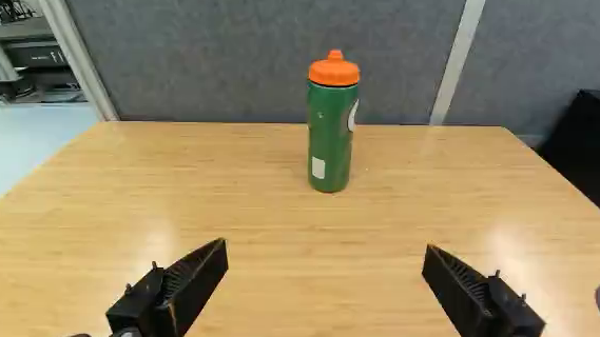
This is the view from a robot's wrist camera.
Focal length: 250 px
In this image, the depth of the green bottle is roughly 36.5 centimetres.
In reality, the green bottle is 6.9 centimetres wide.
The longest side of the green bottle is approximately 21.3 centimetres.
